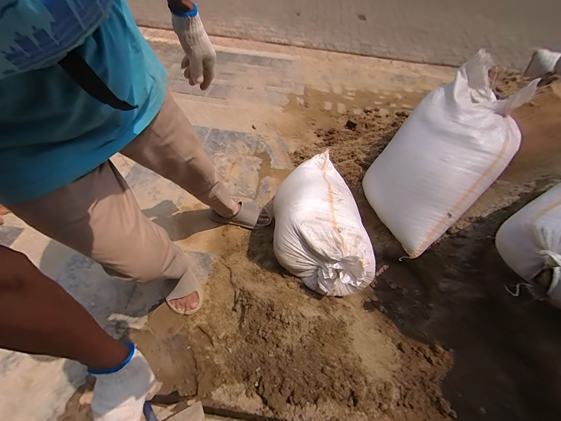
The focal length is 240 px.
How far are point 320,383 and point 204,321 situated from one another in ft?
1.389

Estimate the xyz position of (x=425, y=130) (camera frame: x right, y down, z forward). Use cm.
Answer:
(48.4, -26.7, 79.5)

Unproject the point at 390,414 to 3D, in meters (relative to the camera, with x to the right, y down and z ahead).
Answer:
(0.288, 0.534, 0.624)

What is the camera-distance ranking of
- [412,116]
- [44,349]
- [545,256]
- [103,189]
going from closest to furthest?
[44,349] → [103,189] → [545,256] → [412,116]

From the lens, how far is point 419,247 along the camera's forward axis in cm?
76.6

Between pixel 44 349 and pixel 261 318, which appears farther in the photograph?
pixel 261 318

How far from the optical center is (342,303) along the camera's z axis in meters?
0.663

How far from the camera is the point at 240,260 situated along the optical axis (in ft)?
3.005

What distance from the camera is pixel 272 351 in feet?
2.103

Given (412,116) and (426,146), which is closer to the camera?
(426,146)

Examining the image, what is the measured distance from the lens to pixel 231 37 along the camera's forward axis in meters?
2.346

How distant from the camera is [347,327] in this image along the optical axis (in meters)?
0.606

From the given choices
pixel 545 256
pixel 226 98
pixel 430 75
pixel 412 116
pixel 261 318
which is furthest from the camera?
pixel 430 75

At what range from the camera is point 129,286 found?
2.871 feet

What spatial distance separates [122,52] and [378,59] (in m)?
2.529

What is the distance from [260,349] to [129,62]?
2.310 feet

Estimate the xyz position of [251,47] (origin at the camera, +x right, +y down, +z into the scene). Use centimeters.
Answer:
(-28.3, -156.6, 229.4)

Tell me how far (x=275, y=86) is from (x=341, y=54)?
3.294ft

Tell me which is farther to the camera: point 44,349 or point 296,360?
point 296,360

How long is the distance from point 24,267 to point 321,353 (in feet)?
1.914

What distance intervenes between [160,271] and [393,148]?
885 millimetres

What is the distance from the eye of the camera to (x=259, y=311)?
70.7 cm

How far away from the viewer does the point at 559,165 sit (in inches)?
26.20
